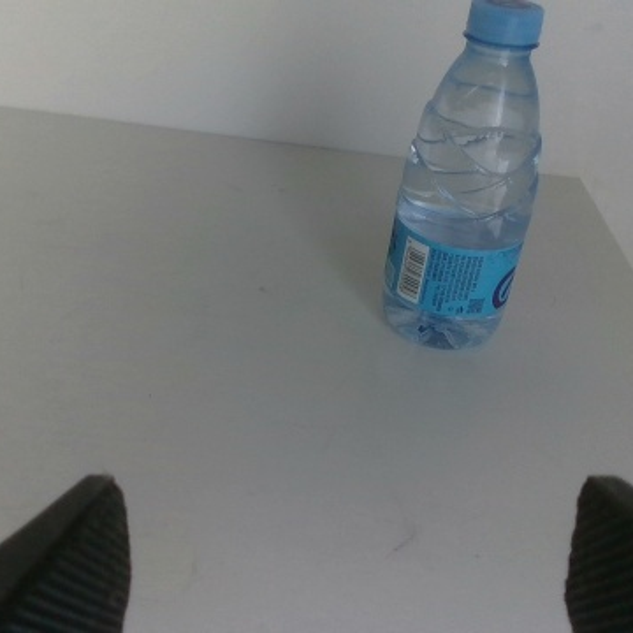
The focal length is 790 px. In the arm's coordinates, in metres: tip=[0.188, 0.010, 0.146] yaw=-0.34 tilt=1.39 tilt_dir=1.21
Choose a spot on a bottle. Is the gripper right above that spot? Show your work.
Bottle: pixel (472, 169)
Where the gripper would land: below the image
Offset right in the image: about 0.068 m
Offset up in the image: about 0.260 m
Image right, in the arm's axes = (cos(yaw), sin(yaw)) = (cos(-0.34), sin(-0.34)) = (0.943, -0.333)
Image up, in the arm's axes = (-sin(yaw), cos(yaw)) = (0.333, 0.943)
Move = offset right * image right + offset up * image up = 0.068 * (0.943, -0.333) + 0.260 * (0.333, 0.943) = (0.151, 0.223) m
Target = tip + move = (0.188, 0.010) + (0.151, 0.223) = (0.339, 0.233) m
Distance to move = sqrt(0.151^2 + 0.223^2) = 0.269 m
Lined up (within 0.02 m)? 0.269 >= 0.02, so no
